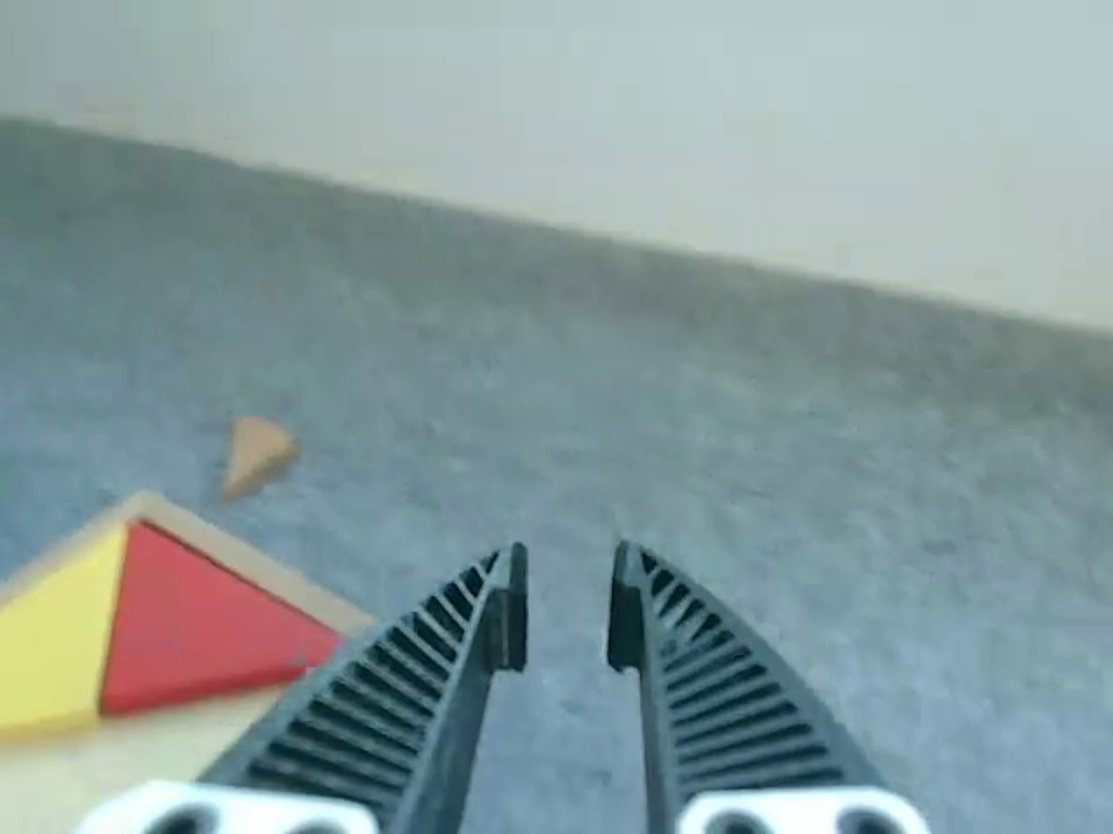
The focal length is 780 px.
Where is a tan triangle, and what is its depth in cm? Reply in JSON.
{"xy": [258, 452], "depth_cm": 28.9}
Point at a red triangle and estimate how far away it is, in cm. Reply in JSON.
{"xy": [200, 628], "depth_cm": 22.4}
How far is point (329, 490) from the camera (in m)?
0.28
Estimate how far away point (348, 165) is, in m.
0.48
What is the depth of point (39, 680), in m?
0.21
